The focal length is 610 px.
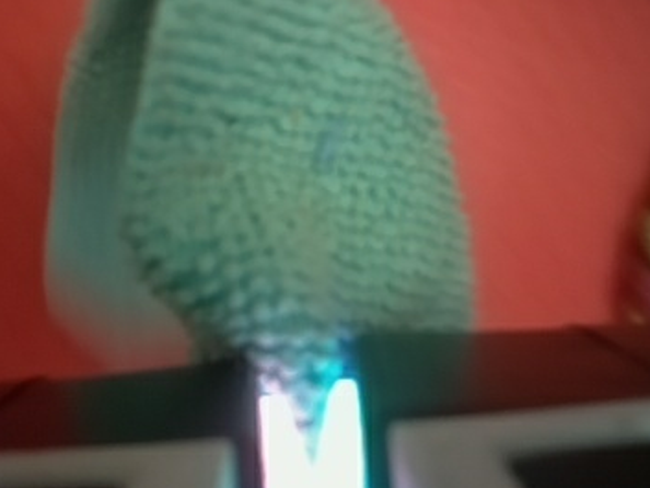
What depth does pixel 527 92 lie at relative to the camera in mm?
137

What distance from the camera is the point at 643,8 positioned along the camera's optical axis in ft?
0.451

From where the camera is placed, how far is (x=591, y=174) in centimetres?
14.3

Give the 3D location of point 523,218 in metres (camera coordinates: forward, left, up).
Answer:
(0.142, -0.047, 0.006)

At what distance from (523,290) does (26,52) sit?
0.120 metres

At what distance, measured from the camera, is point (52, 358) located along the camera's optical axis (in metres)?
0.125

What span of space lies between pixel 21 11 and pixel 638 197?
14.3 centimetres

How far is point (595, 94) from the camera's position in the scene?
0.140 metres

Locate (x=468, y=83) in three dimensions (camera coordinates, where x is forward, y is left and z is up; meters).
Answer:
(0.133, -0.032, 0.035)

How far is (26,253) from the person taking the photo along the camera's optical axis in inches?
4.74

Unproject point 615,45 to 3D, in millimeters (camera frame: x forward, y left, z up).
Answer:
(138, -68, 46)

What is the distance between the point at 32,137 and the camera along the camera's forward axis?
11.6 centimetres

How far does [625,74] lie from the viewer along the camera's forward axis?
14.0cm

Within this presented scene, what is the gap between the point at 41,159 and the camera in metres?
0.117
